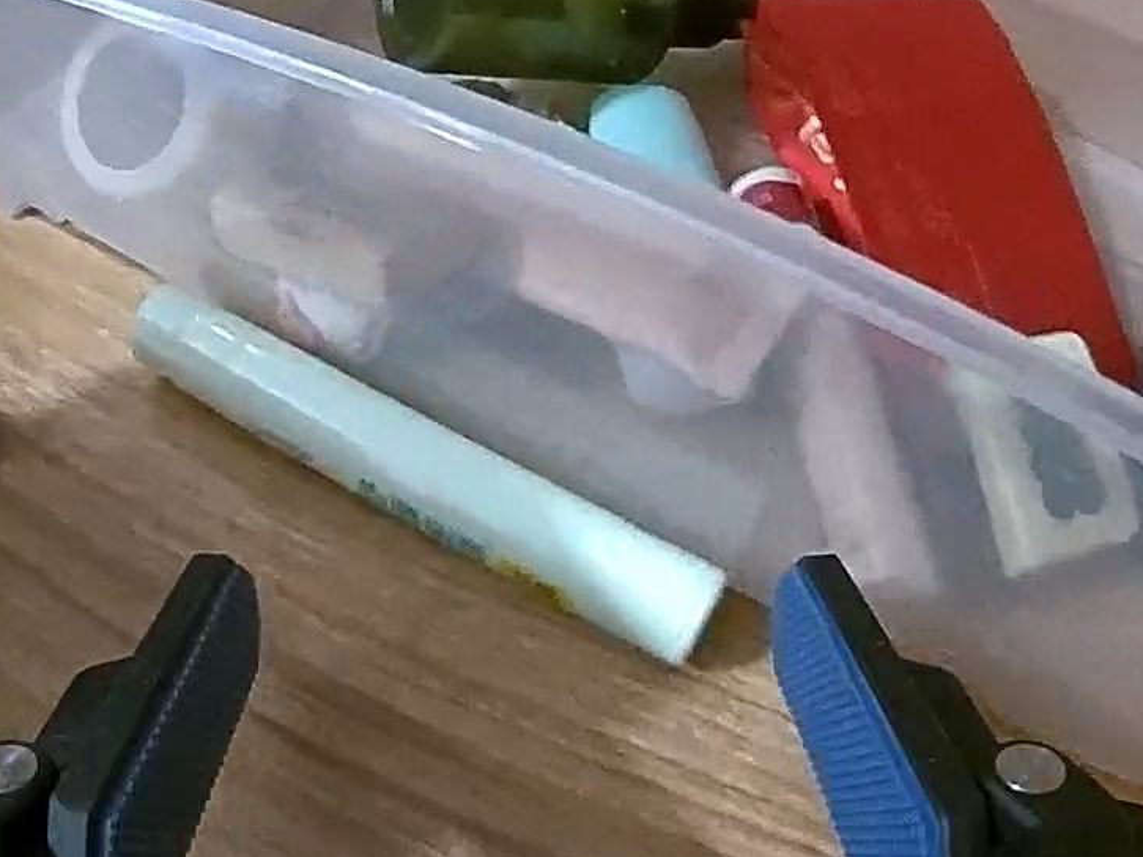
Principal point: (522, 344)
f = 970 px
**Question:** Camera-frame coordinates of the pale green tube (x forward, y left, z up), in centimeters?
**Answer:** 14.2, 1.2, -2.1

